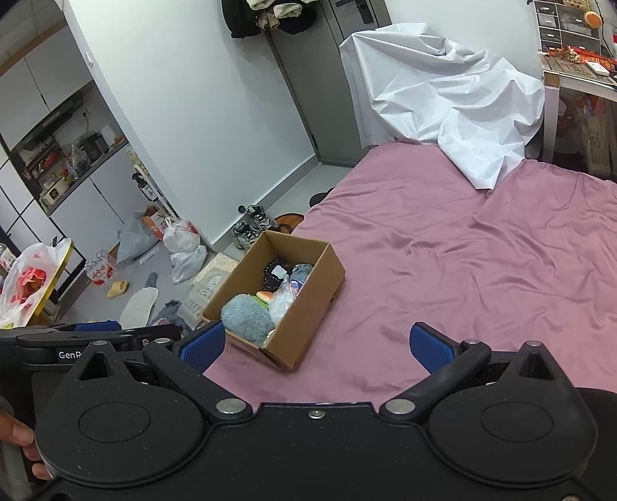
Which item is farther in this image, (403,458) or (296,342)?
(296,342)

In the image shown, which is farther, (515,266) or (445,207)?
(445,207)

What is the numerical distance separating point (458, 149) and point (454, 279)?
1.285 ft

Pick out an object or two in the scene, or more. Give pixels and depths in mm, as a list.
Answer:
- plush (247,318): 429 mm

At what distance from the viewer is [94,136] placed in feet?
6.017

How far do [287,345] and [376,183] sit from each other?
44.9cm

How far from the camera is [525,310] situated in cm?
31.8

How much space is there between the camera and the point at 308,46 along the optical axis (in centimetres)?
122.2

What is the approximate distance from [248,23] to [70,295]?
2.763 m

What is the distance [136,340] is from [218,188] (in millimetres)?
1426

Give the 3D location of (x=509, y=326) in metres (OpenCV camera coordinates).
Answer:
(0.263, 0.099, 0.317)

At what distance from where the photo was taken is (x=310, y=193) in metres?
1.667

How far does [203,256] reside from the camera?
1476 mm

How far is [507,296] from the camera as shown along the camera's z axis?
1.148 feet

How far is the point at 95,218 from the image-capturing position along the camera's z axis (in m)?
1.894

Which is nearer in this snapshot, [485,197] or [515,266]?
[515,266]

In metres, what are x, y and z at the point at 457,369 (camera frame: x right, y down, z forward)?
(0.040, 0.033, 0.070)

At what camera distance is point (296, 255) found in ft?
1.743
